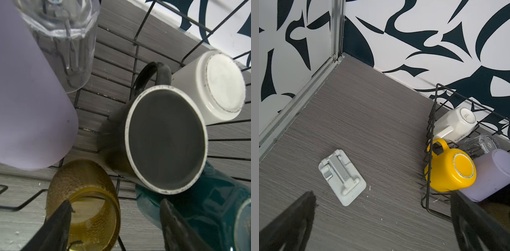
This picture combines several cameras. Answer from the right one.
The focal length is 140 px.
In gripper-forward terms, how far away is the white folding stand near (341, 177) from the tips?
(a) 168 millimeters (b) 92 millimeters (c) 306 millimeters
a

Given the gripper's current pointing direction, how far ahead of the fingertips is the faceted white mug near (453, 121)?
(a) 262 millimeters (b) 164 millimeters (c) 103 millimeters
a

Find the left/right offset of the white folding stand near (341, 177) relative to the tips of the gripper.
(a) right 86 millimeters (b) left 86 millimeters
b

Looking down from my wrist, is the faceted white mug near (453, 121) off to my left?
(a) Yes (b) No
b

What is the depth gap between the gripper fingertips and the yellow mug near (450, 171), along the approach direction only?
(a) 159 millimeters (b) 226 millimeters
a

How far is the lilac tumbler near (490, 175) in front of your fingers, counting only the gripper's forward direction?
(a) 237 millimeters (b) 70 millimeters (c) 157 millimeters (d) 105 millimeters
c

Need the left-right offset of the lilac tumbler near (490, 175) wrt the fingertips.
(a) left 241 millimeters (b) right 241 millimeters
b

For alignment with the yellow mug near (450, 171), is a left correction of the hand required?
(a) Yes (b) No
b

